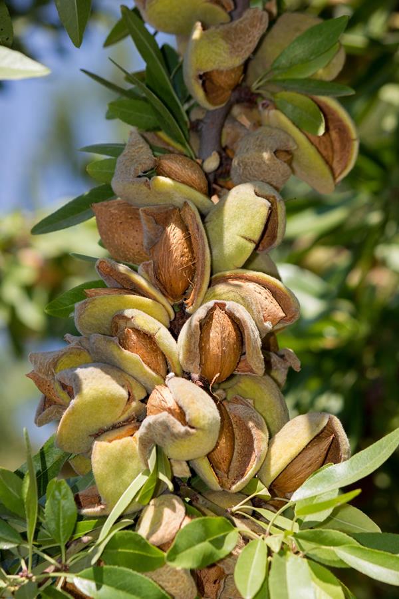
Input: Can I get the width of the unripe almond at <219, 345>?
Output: About 18 millimetres.
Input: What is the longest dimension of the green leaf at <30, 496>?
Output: About 56 millimetres.
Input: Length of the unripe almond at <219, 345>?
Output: About 32 millimetres.
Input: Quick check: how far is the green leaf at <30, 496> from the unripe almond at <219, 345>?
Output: About 102 millimetres.
